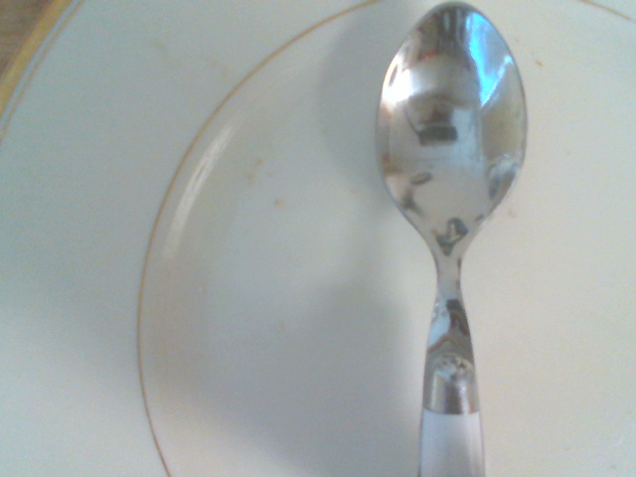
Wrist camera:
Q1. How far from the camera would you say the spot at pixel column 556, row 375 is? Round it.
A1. The spot at pixel column 556, row 375 lies at roughly 16 cm from the camera.

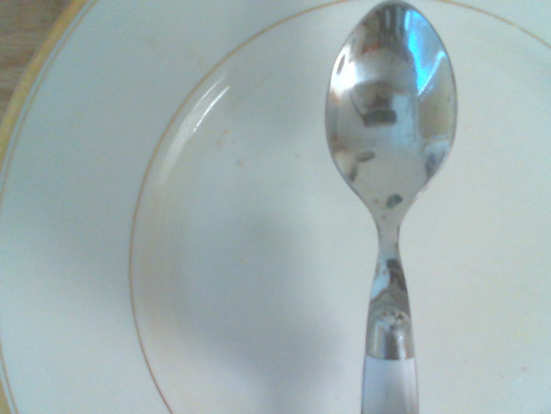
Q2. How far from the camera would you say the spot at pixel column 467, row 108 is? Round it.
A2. The spot at pixel column 467, row 108 lies at roughly 18 cm from the camera.

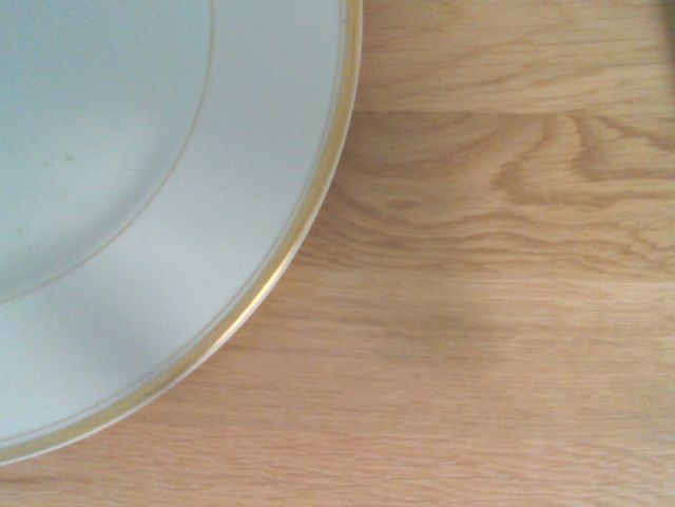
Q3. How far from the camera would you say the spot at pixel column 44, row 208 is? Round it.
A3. The spot at pixel column 44, row 208 lies at roughly 20 cm from the camera.

